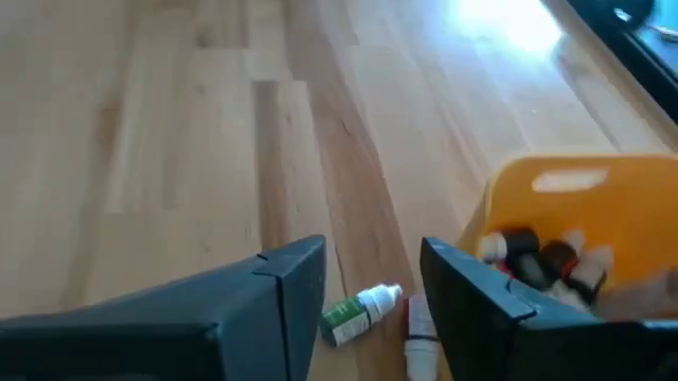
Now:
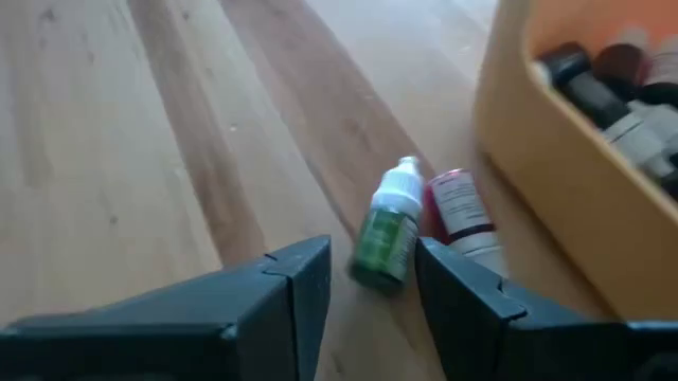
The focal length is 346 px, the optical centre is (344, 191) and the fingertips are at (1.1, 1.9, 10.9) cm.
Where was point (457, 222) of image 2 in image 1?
[416, 328]
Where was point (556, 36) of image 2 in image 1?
[523, 222]
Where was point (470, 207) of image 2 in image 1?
[427, 323]
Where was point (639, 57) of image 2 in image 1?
[572, 256]
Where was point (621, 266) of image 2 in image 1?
out of view
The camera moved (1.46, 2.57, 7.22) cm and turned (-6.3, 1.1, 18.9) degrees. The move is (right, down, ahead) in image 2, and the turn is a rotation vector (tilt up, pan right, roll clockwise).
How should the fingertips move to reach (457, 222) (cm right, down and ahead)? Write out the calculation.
Match in image 1: (416, 328)
Lens distortion: small
With the camera's turn undone = (416, 328) rotated by (6.3, -1.1, -18.9) degrees = (440, 258)
Shift in y = 258 - 222 = 36 px
Pixels from centre = 258 - 191 = 67 px
Depth = (focal length * move down - pixels from centre * move ahead) / shift = (346 * 2.57 - 67 * 7.22) / 36 = (889.22 - 483.74) / 36 = 405.48 / 36 = 11.3 cm
Right of the camera = (x - centre x) * depth / focal length = (457 - 344) * 11.3 / 346 = 3.7 cm
Down from the camera = (y - centre y) * depth / focal length = (222 - 191) * 11.3 / 346 = 1.0 cm
From the fingertips = (right, down, depth) - fingertips = (3.7, 1.0, 11.3) - (1.1, 1.9, 10.9) = (2.6, -0.9, 0.4) cm
Is that point where the fingertips would close? maybe
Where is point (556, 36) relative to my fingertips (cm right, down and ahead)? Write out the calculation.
Match in image 1: (523, 222)
Lens distortion: small
With the camera's turn undone = (523, 222) rotated by (6.3, -1.1, -18.9) degrees = (510, 126)
Shift in y = 126 - 36 = 90 px
Pixels from centre = 126 - 191 = -65 px
Depth = (focal length * move down - pixels from centre * move ahead) / shift = (346 * 2.57 - (-65) * 7.22) / 90 = (889.22 - (-469.3)) / 90 = 1358.52 / 90 = 15.1 cm
Right of the camera: about 9.4 cm
Down from the camera: about -6.9 cm
From the fingertips = (right, down, depth) - fingertips = (9.4, -6.9, 15.1) - (1.1, 1.9, 10.9) = (8.3, -8.8, 4.2) cm
Is that point where the fingertips would close? no
